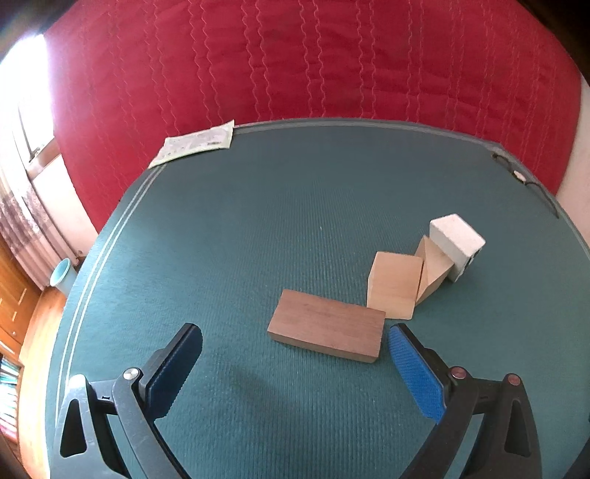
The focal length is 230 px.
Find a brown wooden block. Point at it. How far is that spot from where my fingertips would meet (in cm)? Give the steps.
Where the fingertips would meet: at (297, 319), depth ≈ 13.1 cm
Brown wooden block: at (328, 326), depth ≈ 11.5 cm
Forward = object depth - fingertip depth = 11.5 - 13.1 = -1.6 cm
Right of the fingertips ≈ 1.6 cm
Down from the fingertips ≈ 0.0 cm
Total distance = sqrt(forward^2 + right^2 + down^2) = sqrt((-1.6)^2 + 1.6^2 + 0.0^2) = 2.3 cm
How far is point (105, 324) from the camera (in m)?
0.132
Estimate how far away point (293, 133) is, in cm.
31.4
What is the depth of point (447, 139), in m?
0.317
